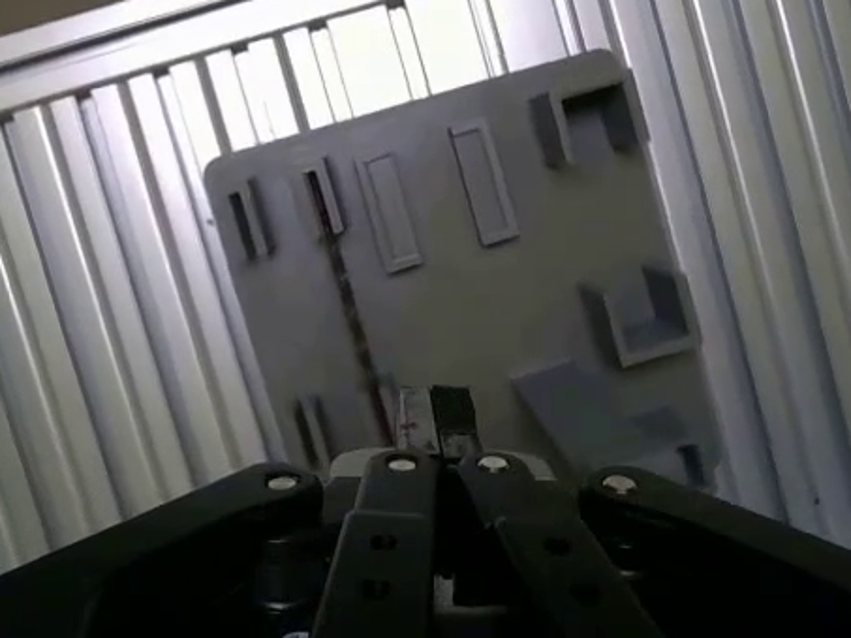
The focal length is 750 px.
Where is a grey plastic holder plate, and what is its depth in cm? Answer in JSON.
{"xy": [493, 205], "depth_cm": 35.0}
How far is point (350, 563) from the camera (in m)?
0.084
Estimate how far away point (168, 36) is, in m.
0.360
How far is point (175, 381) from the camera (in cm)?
36.9
